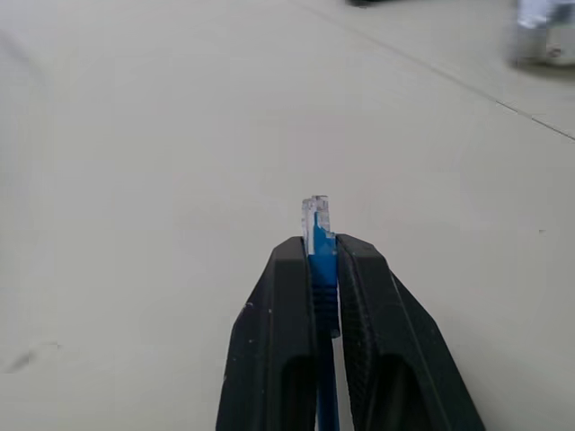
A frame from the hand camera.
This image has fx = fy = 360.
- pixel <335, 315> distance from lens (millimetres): 86
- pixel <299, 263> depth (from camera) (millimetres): 76
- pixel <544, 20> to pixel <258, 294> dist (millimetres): 195
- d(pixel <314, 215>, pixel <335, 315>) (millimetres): 26
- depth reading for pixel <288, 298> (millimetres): 67
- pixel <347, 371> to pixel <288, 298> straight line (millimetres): 24
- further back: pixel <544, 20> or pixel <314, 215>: pixel <544, 20>
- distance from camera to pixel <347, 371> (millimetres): 76
